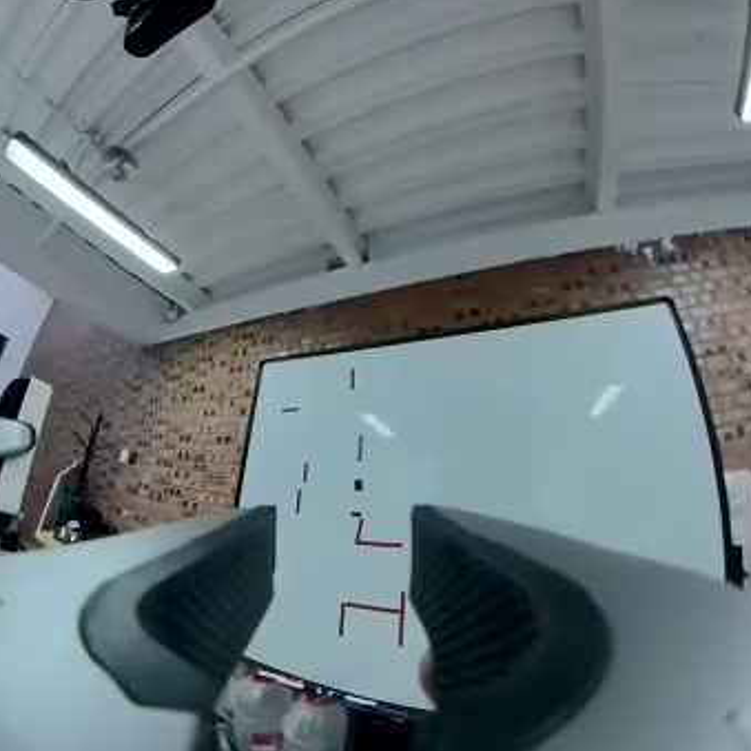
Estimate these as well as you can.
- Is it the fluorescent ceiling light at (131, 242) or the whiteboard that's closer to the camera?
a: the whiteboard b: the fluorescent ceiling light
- a: the whiteboard
